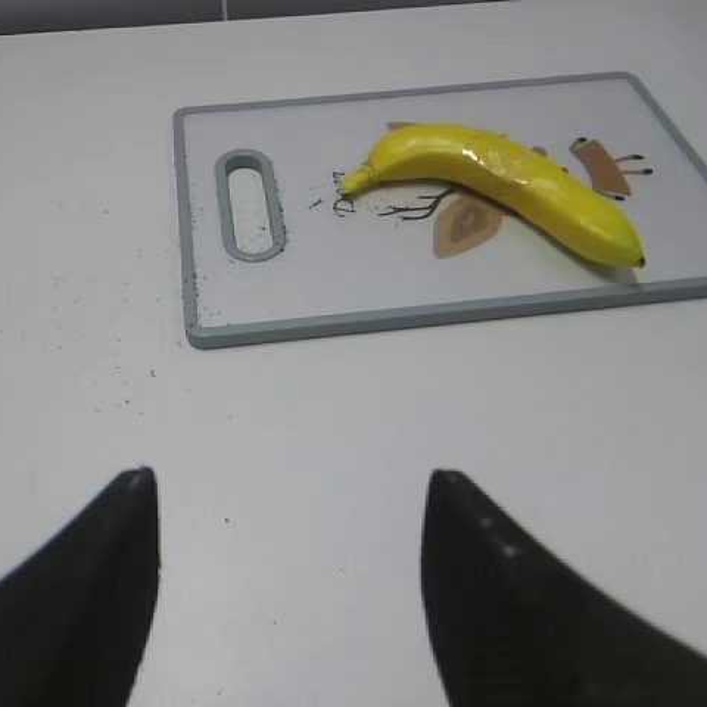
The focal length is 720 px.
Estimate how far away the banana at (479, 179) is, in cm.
43.5
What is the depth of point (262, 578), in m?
0.336
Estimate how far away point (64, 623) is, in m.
0.075
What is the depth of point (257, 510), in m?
0.357
